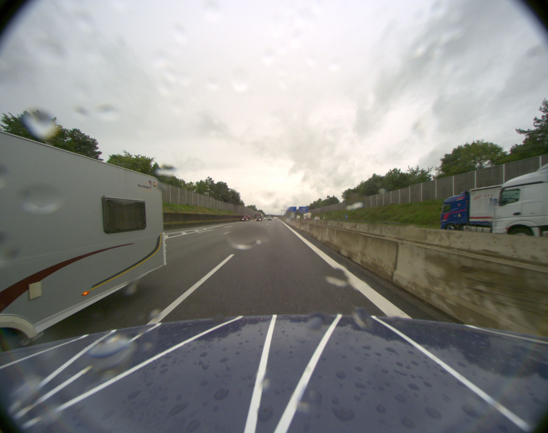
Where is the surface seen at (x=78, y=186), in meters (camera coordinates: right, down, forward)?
(-2.69, -0.44, 2.63)

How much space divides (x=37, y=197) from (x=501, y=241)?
10.1 m

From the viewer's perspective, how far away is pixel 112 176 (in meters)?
3.20

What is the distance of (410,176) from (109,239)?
2623 inches

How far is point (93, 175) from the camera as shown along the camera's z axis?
2.84 meters

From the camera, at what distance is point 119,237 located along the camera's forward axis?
343cm

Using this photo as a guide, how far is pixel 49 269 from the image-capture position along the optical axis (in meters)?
2.26

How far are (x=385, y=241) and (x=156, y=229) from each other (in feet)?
38.5

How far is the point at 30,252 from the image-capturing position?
6.90 ft

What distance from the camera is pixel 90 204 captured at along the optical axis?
2803 millimetres

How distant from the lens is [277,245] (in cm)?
1061

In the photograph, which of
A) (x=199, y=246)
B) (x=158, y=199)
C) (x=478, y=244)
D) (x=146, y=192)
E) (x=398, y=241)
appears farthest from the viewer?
(x=199, y=246)

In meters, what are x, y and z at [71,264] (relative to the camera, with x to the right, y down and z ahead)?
(-2.66, 0.60, 2.52)

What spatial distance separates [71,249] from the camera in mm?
2523

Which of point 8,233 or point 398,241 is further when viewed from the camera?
point 398,241

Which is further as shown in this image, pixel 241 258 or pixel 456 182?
pixel 456 182

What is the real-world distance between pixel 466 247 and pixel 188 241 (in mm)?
15439

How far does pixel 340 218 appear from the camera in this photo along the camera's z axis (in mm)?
79238

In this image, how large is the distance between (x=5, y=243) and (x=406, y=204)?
57.7 metres

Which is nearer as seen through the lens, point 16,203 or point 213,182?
point 16,203

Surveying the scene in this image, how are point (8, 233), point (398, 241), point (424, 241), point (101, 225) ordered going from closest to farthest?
point (8, 233)
point (101, 225)
point (424, 241)
point (398, 241)

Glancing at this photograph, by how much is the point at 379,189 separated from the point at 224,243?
64.6 meters

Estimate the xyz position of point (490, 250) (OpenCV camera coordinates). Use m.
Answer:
(6.62, 0.98, 5.91)
